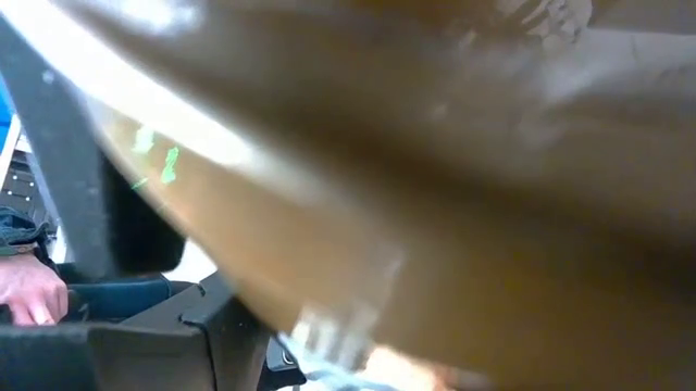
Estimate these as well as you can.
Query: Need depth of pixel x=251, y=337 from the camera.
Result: Around 7.9 centimetres.
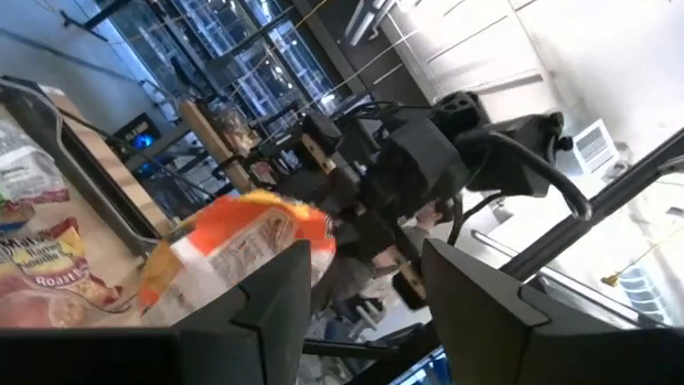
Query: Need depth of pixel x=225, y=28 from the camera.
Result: Around 412.7 centimetres.
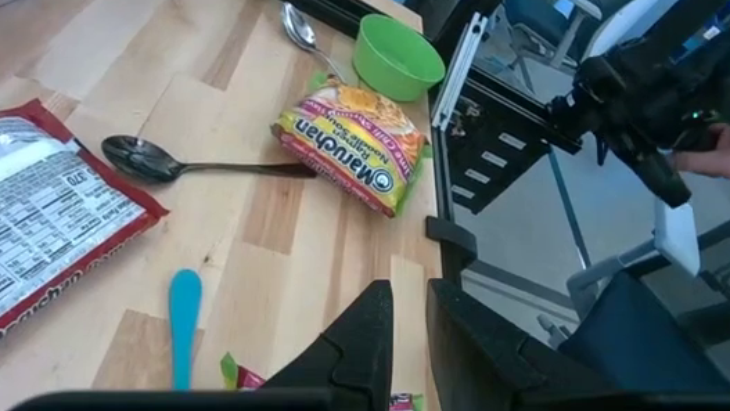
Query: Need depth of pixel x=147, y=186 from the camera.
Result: Around 31.9 centimetres.
